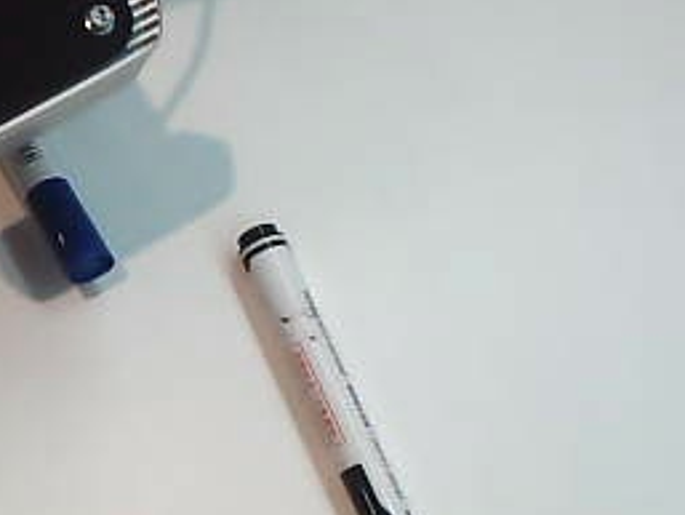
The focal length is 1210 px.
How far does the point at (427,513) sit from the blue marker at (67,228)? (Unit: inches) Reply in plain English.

My estimate is 5.4 in.

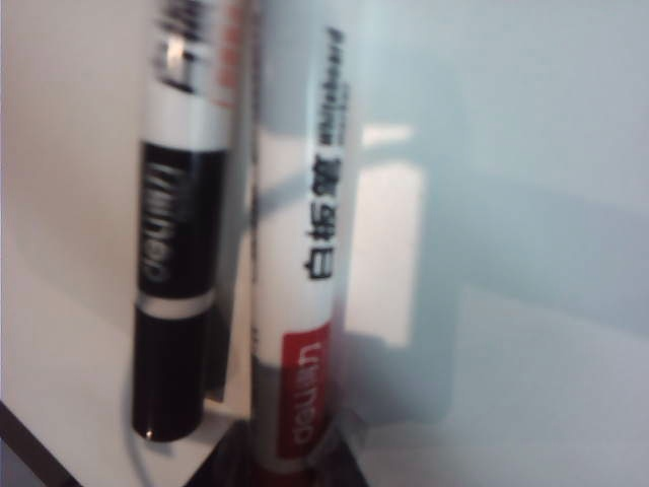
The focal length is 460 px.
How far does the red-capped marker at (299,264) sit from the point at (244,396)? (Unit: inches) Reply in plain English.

My estimate is 1.8 in.

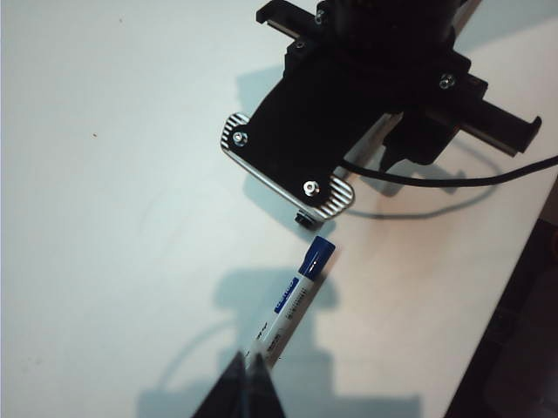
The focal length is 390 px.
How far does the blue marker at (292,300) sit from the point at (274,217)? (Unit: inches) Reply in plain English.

My estimate is 2.7 in.

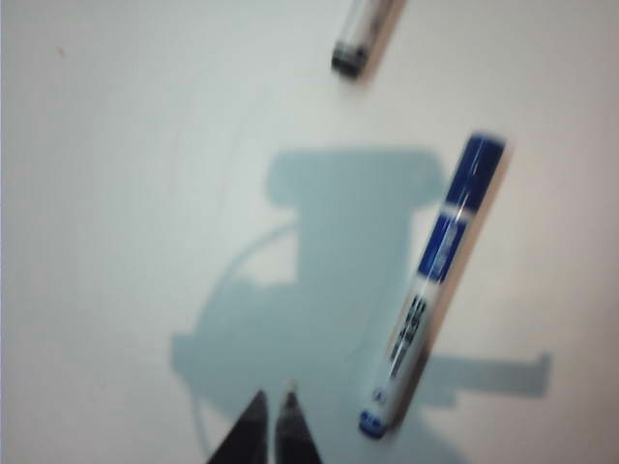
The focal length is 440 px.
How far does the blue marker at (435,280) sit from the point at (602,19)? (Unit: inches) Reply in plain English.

My estimate is 5.1 in.

